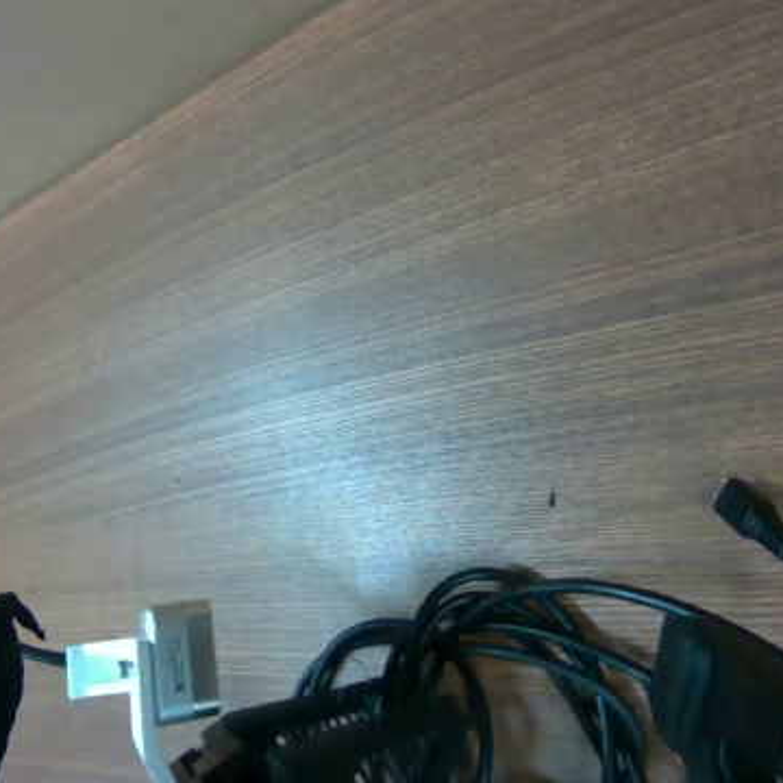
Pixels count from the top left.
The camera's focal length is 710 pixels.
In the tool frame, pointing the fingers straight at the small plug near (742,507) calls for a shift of 6 inches to the right and 3 inches down.
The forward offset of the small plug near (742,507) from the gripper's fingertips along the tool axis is 6 inches.
